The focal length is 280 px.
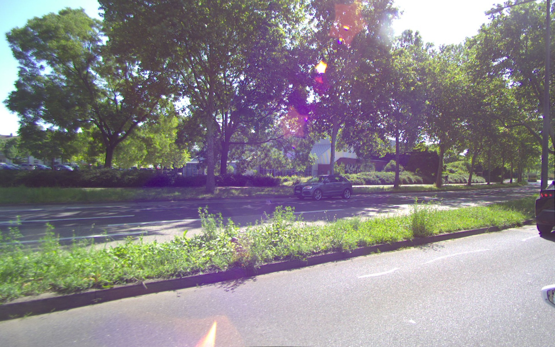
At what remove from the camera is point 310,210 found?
11465 mm

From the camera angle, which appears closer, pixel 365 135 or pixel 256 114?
pixel 256 114

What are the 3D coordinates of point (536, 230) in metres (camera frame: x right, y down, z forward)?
(7.03, 1.44, 7.80)

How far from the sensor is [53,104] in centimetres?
1873

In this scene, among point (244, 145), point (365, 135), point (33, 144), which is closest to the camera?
point (365, 135)

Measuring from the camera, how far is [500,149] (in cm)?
5309

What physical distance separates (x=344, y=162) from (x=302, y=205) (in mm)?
34322

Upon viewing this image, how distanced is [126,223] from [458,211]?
10.3 metres

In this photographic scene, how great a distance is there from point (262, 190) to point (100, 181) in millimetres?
12875

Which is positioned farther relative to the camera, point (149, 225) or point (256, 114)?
point (256, 114)

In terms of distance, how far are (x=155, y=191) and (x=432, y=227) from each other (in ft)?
52.3

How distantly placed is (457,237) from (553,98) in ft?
57.8

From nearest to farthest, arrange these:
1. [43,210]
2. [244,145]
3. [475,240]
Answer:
[475,240] < [43,210] < [244,145]

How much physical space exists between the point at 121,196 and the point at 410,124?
30682mm

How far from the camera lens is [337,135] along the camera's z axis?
1331 inches

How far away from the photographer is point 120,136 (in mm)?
28715

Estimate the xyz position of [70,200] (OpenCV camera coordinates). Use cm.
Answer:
(-991, 113, 1347)

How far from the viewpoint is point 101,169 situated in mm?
23261

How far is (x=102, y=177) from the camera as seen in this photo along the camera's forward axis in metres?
22.7

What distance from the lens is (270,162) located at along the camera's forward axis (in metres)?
35.9

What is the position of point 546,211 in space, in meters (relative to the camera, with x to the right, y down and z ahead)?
(6.81, 0.89, 7.27)

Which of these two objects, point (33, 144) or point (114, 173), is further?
point (33, 144)

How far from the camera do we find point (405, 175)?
46.2 meters
